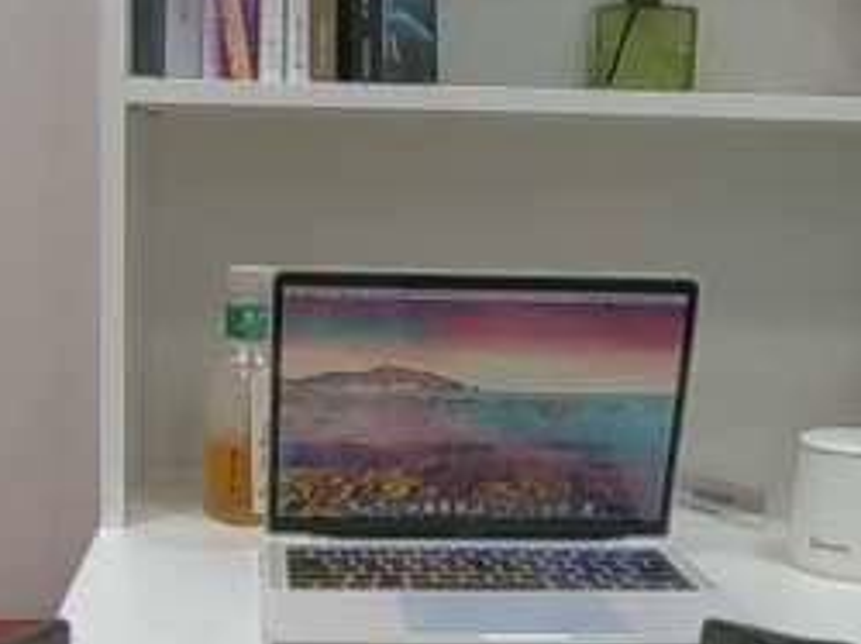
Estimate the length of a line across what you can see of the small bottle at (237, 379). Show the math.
Actual size ≈ 20.2 cm
Edges: (233, 521), (241, 266)
Apparent size = √((241 − 233)² + (521 − 266)²) = 255 px
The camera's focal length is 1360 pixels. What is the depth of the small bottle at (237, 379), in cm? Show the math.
Distance = focal length × actual size ÷ apparent size = 1360 × 20.2 ÷ 255 = 107.7 cm
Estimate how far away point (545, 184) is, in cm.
125.6
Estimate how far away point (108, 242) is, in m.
1.011
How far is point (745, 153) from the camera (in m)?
1.257
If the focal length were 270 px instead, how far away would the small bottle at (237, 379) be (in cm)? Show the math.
Distance = focal length × actual size ÷ apparent size = 270 × 20.2 ÷ 255 = 21.4 cm
